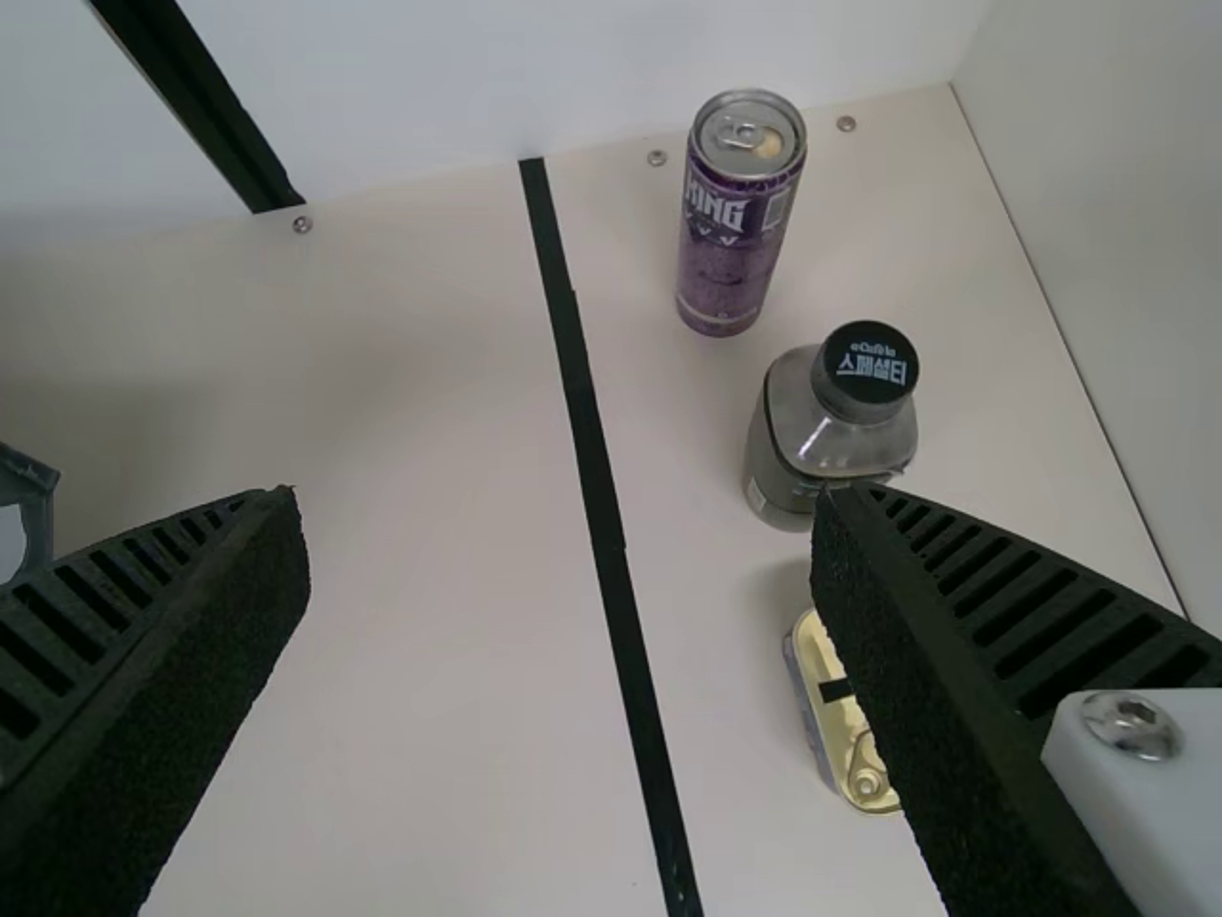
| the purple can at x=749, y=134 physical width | 5 cm. |
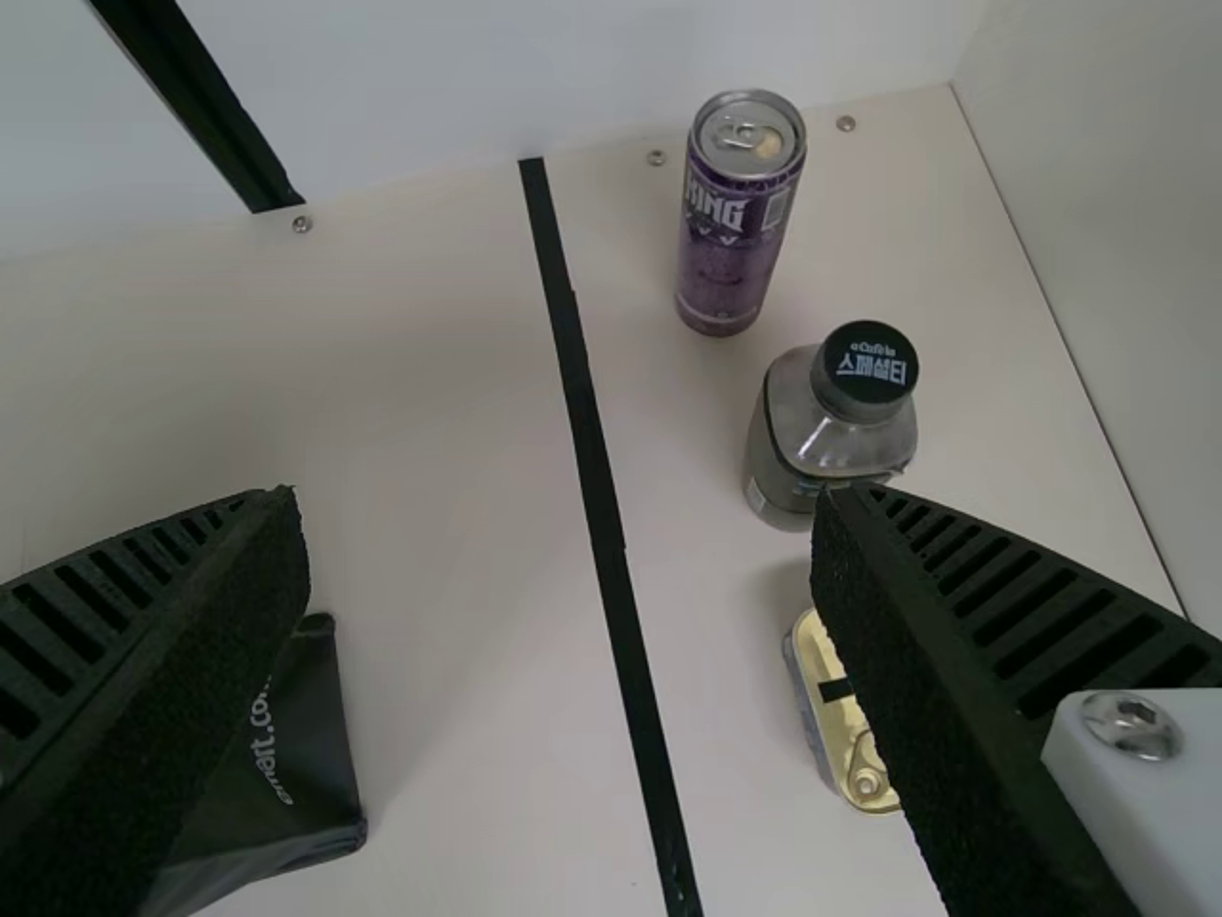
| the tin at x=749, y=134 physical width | 5 cm. |
